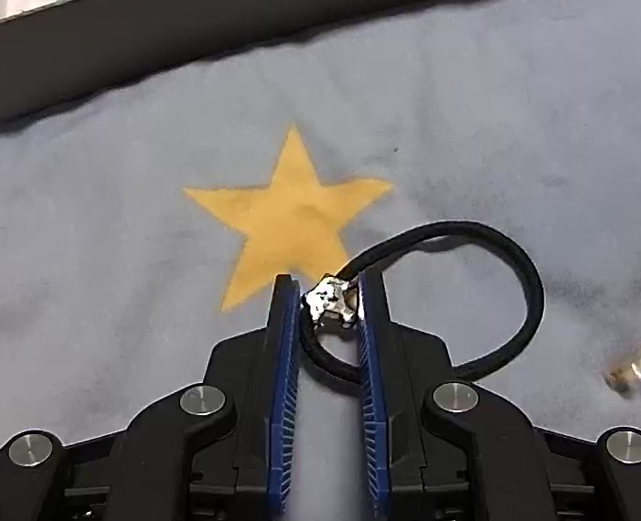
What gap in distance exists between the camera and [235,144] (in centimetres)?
14.9

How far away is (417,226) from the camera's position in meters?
0.143

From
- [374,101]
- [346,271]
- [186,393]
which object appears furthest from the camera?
[374,101]

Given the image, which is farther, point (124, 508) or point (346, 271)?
point (346, 271)

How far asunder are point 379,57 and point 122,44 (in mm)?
79

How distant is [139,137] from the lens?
14.9cm

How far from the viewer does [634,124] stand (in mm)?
155

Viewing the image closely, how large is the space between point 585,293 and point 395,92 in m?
0.079

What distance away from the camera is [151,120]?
0.497 ft

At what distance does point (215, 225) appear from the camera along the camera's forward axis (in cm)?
13.9

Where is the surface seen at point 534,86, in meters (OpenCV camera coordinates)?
(0.067, -0.053, 0.161)

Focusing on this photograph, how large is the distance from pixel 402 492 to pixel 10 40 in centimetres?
14.8

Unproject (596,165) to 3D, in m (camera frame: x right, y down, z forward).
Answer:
(0.081, -0.025, 0.150)

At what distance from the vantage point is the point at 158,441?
7.6cm

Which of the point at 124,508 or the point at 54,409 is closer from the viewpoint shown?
the point at 124,508

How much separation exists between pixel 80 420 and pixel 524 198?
0.408ft

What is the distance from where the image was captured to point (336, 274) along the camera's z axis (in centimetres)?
13.5

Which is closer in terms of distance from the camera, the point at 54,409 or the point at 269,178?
the point at 54,409

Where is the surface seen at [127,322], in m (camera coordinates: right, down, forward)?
(-0.044, 0.015, 0.125)

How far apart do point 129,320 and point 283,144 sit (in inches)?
2.45

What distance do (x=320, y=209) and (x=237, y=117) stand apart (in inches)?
1.47

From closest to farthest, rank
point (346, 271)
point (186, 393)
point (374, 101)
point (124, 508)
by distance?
point (124, 508) → point (186, 393) → point (346, 271) → point (374, 101)

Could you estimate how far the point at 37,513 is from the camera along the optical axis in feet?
0.204
